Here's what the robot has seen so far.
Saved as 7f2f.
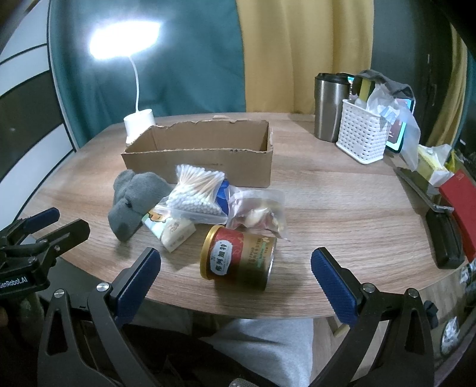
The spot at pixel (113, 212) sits 21 cm from the camera.
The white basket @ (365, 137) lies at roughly 29 cm from the camera.
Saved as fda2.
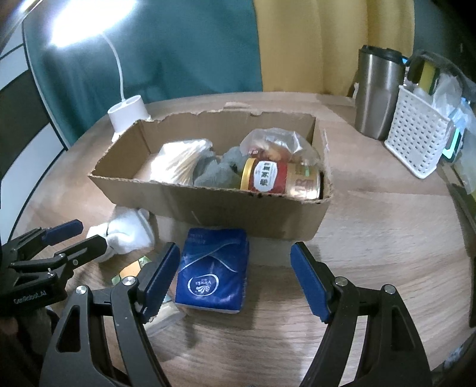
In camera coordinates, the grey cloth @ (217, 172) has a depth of 18 cm.
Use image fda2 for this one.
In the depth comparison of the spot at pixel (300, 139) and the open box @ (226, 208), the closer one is the open box @ (226, 208).
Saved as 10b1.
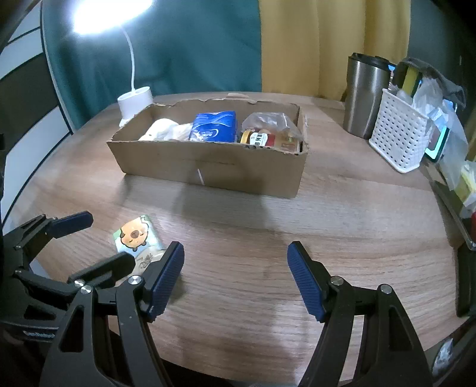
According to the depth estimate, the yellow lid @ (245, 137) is 19 cm from the camera.
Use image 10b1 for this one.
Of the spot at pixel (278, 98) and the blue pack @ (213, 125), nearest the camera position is the blue pack @ (213, 125).
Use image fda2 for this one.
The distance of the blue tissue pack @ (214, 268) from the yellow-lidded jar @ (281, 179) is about 9 cm.
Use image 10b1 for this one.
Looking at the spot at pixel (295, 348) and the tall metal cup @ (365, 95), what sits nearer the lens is the spot at pixel (295, 348).
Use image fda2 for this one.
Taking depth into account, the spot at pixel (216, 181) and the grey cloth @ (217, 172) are 1 cm apart.
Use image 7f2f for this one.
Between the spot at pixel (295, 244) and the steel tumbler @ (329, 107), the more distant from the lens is the steel tumbler @ (329, 107).
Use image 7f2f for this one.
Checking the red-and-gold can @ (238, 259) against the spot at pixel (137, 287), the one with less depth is the spot at pixel (137, 287).
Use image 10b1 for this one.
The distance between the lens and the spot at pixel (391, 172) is 22 cm.
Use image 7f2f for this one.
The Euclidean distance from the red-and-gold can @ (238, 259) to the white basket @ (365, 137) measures 34 cm.
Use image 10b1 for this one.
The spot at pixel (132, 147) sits 20 cm from the camera.
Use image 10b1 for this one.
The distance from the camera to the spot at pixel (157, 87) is 51 cm.
